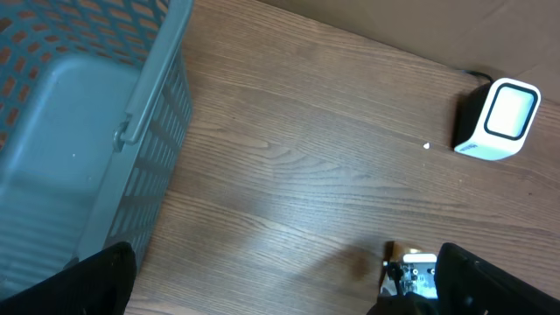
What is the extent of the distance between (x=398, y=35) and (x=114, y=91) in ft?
1.670

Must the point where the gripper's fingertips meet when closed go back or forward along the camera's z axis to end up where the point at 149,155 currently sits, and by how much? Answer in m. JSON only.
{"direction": "forward", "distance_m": 0.196}

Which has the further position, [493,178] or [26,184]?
[493,178]

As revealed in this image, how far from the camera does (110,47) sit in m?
0.426

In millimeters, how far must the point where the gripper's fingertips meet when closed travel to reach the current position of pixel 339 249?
412

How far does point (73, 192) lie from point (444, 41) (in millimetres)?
668

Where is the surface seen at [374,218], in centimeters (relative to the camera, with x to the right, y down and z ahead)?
(16.3, 10.4, 49.4)

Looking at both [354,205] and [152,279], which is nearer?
[152,279]

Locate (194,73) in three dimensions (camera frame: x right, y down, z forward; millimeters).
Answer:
(-151, -148, 493)

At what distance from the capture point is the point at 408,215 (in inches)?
19.78

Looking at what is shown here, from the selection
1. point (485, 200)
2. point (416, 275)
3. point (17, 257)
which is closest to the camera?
point (416, 275)

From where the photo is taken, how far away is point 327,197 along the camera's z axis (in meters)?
0.488

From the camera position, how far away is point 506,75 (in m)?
0.534

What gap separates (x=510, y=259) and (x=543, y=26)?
0.393m

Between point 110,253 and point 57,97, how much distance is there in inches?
19.79

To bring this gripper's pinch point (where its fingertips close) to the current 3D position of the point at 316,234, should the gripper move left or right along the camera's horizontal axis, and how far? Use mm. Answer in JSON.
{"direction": "right", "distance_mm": 59}

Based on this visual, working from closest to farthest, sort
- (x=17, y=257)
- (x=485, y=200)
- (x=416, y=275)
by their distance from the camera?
1. (x=416, y=275)
2. (x=17, y=257)
3. (x=485, y=200)

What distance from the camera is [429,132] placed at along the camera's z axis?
0.533m

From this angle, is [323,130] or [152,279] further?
[323,130]

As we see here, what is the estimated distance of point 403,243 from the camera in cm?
49.3

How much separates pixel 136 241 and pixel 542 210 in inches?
27.77

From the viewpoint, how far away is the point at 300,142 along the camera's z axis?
49.7 cm

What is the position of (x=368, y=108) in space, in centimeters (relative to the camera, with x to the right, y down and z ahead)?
(16.2, -9.3, 52.5)

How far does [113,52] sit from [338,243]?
18.79 inches

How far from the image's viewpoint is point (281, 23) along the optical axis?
1.736 ft

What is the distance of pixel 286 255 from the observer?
465 millimetres

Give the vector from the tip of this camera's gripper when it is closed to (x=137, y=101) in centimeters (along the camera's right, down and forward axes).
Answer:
(-10.0, -7.4, 10.4)
